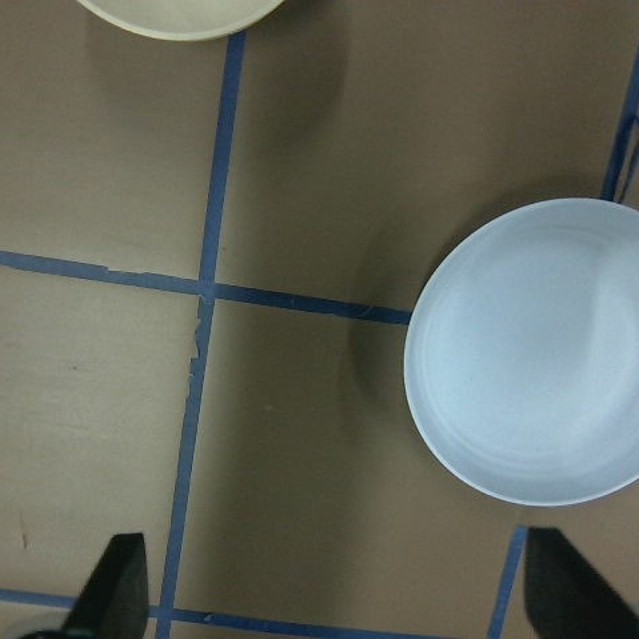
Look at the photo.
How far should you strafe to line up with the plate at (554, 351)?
Right: 167 millimetres
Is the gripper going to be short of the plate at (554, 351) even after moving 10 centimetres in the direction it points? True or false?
True
